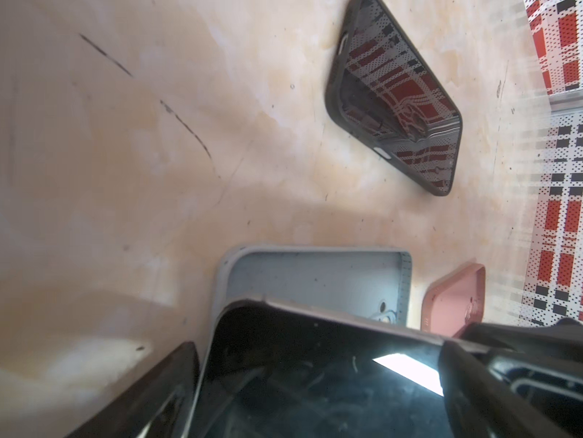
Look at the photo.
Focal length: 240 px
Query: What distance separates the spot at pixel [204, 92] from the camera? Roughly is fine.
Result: approximately 10 centimetres
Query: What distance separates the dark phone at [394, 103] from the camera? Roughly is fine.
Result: approximately 15 centimetres
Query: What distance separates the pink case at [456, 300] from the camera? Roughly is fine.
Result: approximately 26 centimetres
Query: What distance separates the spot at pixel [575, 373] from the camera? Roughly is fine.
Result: approximately 9 centimetres
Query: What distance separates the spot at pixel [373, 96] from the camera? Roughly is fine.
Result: approximately 14 centimetres
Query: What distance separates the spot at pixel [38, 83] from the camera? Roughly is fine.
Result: approximately 8 centimetres
